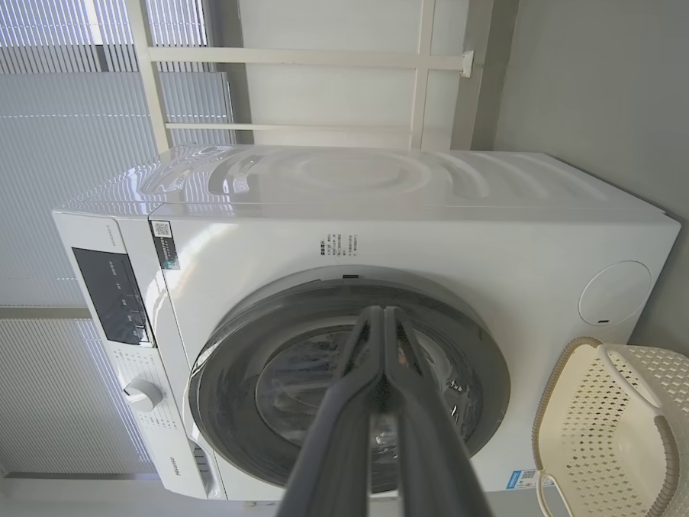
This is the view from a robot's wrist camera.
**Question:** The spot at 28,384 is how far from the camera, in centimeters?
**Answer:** Somewhere near 176.3 cm.

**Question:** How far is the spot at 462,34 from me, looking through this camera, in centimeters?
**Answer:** 109.8 cm or so.

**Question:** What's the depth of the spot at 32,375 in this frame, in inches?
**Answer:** I'd estimate 68.4 in.

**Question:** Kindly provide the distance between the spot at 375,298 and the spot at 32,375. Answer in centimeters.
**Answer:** Estimated: 199.6 cm.

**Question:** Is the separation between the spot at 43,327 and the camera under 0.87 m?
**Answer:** no

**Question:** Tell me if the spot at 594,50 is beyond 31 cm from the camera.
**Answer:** yes

